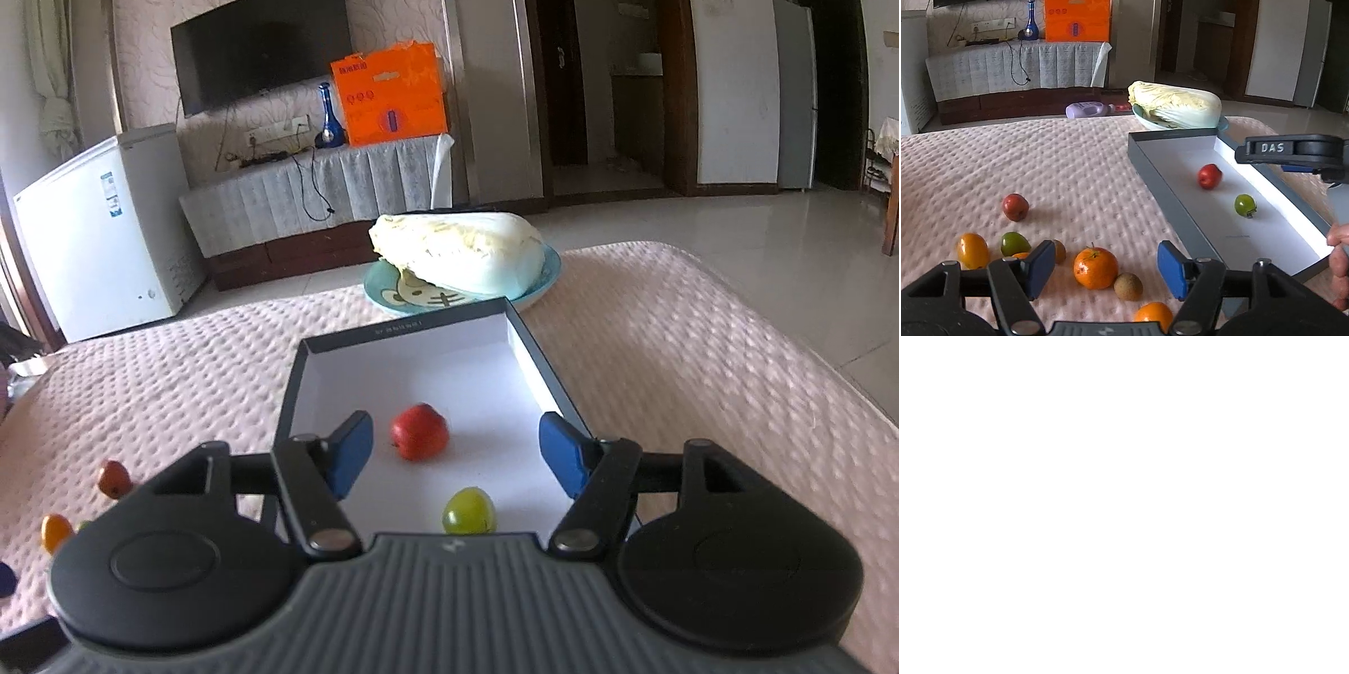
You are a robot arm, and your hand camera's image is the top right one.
<question>Range to the yellow fruit at (973, 250)? Round it.</question>
<answer>The camera is 24cm from the yellow fruit at (973, 250).</answer>
<question>how wide would u say the red fruit at (1015, 207) is
Round it.</question>
<answer>3cm wide.</answer>
<question>Who's farther from the camera here, the brown kiwi at (1128, 286) or the red fruit at (1015, 207)?</question>
<answer>The farther one is the red fruit.</answer>
<question>How far apart are the brown kiwi at (1128, 286) and the yellow fruit at (973, 250) in real space, point to point? Round it.</question>
<answer>About 15cm, straight-line.</answer>
